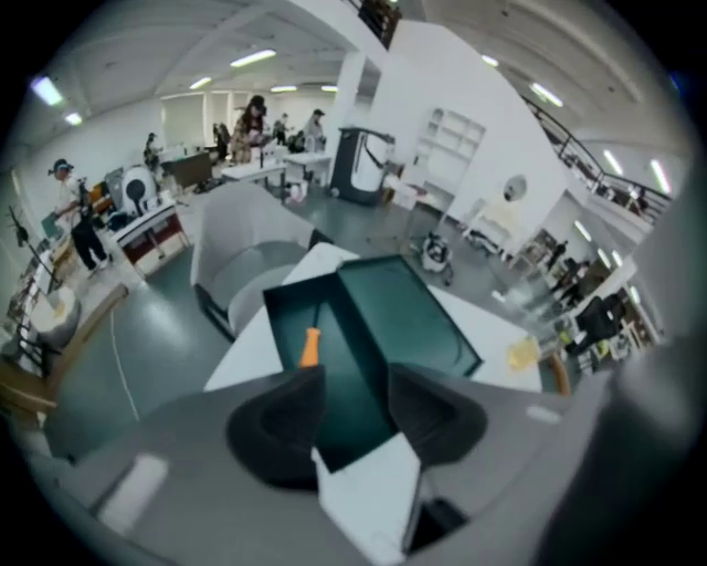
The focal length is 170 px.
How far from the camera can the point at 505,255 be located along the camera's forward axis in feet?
8.122

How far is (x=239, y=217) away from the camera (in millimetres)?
522

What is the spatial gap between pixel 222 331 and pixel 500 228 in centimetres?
397.4

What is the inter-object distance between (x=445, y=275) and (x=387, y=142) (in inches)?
74.54

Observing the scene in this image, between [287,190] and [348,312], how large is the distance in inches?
99.60

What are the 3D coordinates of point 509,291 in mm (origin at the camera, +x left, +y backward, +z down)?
(-2252, -1902, 124)

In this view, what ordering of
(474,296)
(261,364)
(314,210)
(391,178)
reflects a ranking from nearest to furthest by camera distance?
(261,364), (391,178), (474,296), (314,210)

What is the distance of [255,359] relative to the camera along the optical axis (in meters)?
0.204

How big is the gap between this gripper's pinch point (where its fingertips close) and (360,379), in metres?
0.132

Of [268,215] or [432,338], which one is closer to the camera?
[432,338]

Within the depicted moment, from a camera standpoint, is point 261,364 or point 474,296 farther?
point 474,296

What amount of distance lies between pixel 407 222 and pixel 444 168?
52.85 inches

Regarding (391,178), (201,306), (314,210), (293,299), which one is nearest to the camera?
(293,299)

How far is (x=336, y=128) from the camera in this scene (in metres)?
1.956

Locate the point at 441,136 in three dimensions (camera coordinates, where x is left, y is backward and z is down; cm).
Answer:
(-143.1, -203.4, -241.3)

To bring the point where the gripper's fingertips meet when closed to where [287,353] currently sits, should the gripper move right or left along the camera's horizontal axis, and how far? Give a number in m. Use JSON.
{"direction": "left", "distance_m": 0.101}

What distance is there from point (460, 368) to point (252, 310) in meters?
0.647

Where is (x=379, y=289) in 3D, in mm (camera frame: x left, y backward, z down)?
(-37, -245, 9)

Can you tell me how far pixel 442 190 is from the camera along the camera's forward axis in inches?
100.96

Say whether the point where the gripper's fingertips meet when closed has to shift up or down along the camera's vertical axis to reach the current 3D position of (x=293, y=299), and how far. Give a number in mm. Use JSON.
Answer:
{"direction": "up", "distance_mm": 27}

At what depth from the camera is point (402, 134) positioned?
2.256 metres

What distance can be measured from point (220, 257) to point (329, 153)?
265.3 cm

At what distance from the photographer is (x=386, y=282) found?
25.8 cm

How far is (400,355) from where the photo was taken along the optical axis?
18.4 cm

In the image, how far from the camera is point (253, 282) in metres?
0.642

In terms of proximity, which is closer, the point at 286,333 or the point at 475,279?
the point at 286,333

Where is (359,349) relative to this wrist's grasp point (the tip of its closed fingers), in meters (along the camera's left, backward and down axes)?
(0.000, -0.130, 0.048)
